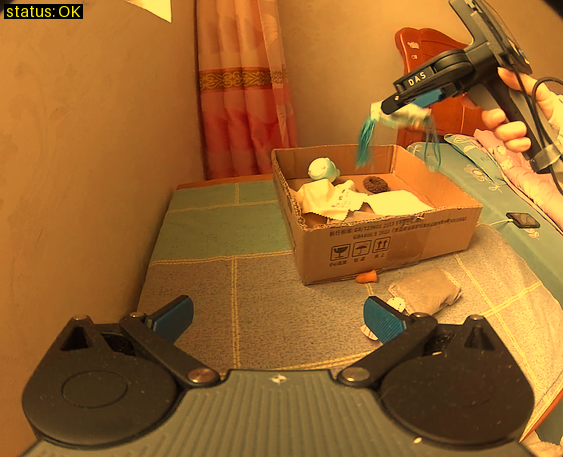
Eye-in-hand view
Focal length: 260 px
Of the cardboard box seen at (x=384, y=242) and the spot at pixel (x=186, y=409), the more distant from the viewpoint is the cardboard box seen at (x=384, y=242).
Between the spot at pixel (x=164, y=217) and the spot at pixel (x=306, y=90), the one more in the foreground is the spot at pixel (x=164, y=217).
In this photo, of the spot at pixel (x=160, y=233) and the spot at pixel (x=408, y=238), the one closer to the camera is the spot at pixel (x=408, y=238).
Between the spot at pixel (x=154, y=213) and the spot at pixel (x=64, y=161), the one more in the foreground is the spot at pixel (x=64, y=161).
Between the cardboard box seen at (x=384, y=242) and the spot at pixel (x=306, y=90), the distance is 43 inches.
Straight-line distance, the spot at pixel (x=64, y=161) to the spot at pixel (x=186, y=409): 9 inches.
